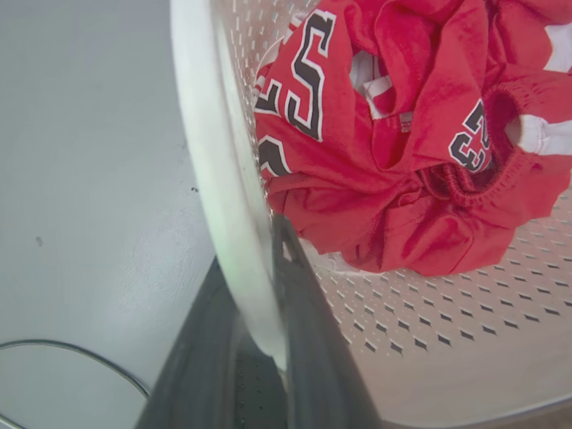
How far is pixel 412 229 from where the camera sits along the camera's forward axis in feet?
0.720

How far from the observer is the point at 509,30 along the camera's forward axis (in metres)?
0.192

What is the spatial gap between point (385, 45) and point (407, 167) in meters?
0.074

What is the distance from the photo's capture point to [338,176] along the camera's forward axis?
0.195 meters

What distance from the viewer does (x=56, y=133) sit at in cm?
36.2

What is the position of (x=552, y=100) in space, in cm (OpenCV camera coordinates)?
(17.2, -7.3, 18.8)

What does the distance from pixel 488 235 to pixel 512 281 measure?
0.120ft

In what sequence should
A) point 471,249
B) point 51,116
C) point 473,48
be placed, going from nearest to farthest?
point 473,48 → point 471,249 → point 51,116

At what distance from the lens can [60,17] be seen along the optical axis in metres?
0.341

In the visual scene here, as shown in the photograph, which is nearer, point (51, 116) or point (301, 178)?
point (301, 178)

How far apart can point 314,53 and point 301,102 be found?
2.8 cm

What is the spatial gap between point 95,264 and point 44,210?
0.331 feet

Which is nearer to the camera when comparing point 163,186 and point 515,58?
point 515,58

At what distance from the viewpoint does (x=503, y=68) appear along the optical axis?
0.196 meters

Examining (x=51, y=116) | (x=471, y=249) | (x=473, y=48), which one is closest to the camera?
(x=473, y=48)

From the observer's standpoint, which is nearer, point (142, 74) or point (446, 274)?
point (446, 274)

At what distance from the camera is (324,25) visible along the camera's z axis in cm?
15.8

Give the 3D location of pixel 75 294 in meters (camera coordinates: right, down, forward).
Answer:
(-0.297, 0.113, 0.393)

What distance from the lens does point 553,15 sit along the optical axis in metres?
0.191

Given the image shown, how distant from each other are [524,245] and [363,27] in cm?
20.6

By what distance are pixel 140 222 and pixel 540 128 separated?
0.421 metres

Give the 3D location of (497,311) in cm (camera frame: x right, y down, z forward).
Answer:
(14.2, 6.5, 20.2)

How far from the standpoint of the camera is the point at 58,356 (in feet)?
1.315
